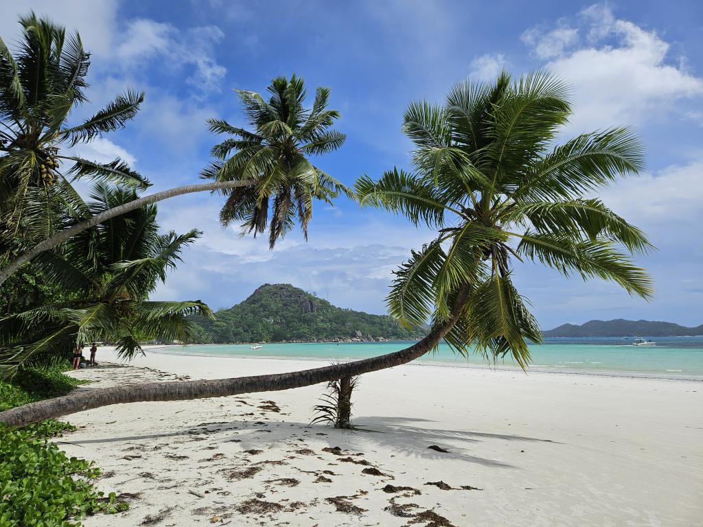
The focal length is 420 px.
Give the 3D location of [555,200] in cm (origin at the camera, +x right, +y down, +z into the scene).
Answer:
(356, -111, 727)

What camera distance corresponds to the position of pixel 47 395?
9.89 m

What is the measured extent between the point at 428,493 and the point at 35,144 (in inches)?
387

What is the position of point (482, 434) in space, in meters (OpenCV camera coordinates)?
(2.35, 3.08, 7.49)

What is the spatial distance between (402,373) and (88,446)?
17769 mm

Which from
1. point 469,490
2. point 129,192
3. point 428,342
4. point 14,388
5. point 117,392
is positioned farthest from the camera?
point 129,192

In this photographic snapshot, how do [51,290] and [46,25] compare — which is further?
[51,290]

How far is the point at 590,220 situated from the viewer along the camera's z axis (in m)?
6.81

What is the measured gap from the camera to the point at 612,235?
702 centimetres

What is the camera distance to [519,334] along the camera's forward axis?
7.00 metres

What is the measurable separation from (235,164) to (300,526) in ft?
38.2

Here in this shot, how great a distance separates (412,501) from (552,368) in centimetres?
2403

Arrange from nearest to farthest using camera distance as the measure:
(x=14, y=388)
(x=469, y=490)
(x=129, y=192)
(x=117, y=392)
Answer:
1. (x=469, y=490)
2. (x=117, y=392)
3. (x=14, y=388)
4. (x=129, y=192)

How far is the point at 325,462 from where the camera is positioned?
532cm

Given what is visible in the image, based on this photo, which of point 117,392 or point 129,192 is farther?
point 129,192

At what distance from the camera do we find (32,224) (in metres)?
8.60

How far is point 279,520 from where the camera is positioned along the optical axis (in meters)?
3.63

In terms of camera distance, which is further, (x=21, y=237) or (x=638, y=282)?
(x=21, y=237)

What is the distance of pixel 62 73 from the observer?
9.08m

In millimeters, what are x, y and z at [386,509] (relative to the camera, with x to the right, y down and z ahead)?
(334, 2323, 3932)

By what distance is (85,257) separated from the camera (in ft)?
33.2

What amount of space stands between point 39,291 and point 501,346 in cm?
1242

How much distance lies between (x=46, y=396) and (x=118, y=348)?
2.02 m
